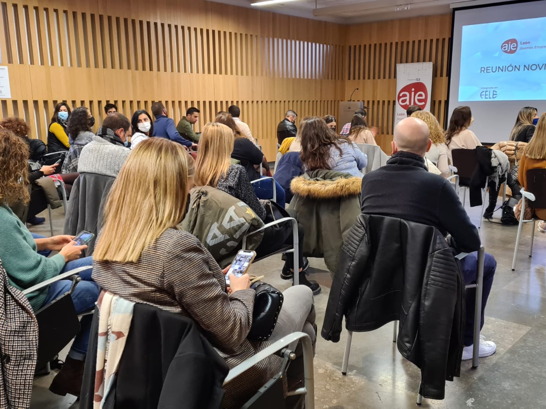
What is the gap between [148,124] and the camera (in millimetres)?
5539

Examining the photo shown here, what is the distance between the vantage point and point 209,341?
147 cm

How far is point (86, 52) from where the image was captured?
26.9 feet

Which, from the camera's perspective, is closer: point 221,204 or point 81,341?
point 81,341

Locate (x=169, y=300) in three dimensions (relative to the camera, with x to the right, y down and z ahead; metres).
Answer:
(-0.29, 0.27, 1.39)

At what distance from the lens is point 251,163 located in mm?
4097

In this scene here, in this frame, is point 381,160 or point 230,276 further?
point 381,160

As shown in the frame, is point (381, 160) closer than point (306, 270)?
No

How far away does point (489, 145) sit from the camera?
1019 cm

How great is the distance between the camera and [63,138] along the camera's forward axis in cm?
671

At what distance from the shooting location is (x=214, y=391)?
129 centimetres

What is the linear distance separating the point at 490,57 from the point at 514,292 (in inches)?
306

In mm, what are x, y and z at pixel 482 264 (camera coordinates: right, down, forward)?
(1034, 296, 2375)

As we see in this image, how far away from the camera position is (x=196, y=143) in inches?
319

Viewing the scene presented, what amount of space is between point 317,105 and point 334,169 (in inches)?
350

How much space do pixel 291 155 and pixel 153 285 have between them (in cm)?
296

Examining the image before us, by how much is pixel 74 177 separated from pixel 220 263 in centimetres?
278

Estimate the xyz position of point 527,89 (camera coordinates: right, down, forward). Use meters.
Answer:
(5.04, -2.28, 9.47)

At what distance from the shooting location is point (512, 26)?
9.48 m

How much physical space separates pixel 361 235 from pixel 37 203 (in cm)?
325

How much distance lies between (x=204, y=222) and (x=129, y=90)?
22.4 ft

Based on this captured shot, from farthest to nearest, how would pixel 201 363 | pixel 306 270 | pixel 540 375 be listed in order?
pixel 306 270, pixel 540 375, pixel 201 363

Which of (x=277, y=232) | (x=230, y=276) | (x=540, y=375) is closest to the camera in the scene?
(x=230, y=276)
